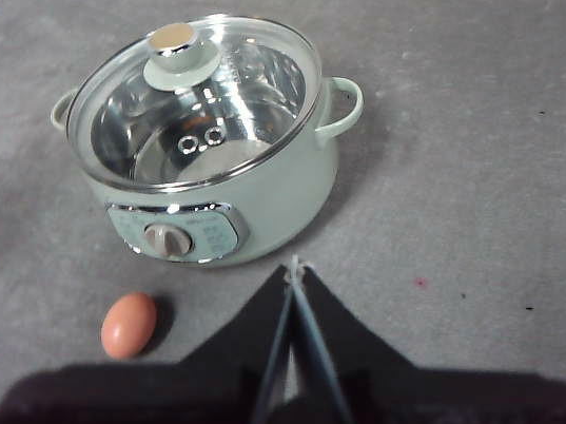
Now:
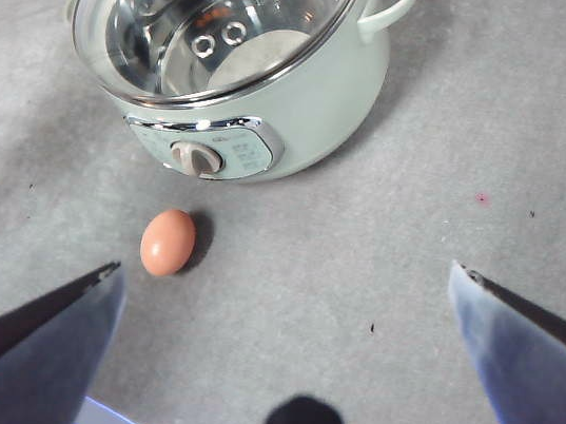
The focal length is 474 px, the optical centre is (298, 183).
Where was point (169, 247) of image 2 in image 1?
[130, 330]
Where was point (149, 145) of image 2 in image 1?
[122, 228]
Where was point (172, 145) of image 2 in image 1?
[147, 227]
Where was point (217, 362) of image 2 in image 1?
out of view
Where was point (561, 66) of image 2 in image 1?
[477, 175]
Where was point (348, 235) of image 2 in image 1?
hidden
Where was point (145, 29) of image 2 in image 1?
[127, 127]
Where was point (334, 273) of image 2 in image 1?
hidden
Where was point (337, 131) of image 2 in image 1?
[295, 220]
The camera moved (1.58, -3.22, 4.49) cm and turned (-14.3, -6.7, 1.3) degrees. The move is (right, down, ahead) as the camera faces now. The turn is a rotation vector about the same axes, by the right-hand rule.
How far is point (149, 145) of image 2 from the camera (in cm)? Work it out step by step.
In image 1: (122, 228)
Lens distortion: small
Without the rotation = (122, 228) rotated by (14.3, 6.7, -1.3) degrees = (182, 113)
Shift in x = 182 − 149 = 33 px
Pixels from centre = 182 − 298 = -116 px
Depth = (focal length × move right − pixels from centre × move ahead) / shift = (474 × 1.58 − (-116) × 4.49) / 33 = (748.92 − (-520.84)) / 33 = 1269.76 / 33 = 38.5 cm
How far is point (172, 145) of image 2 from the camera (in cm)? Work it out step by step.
In image 1: (147, 227)
Lens distortion: small
Without the rotation = (147, 227) rotated by (14.3, 6.7, -1.3) degrees = (205, 111)
Shift in y = 111 − 145 = -34 px
Pixels from centre = 111 − 183 = -72 px
Depth = (focal length × move down − pixels from centre × move ahead) / shift = (474 × (-3.22) − (-72) × 4.49) / (-34) = (-1526.28 − (-323.28)) / (-34) = -1203 / (-34) = 35.4 cm
